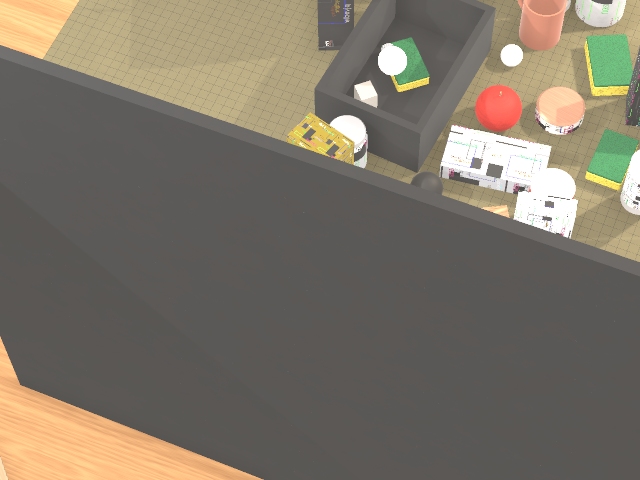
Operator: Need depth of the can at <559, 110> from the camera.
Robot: That's 2.72 m.
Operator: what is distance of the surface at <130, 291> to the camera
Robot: Looks like 2.68 m.
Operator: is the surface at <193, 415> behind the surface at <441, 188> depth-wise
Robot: Yes
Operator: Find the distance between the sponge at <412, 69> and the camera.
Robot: That's 2.78 m.
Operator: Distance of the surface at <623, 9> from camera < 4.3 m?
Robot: Yes
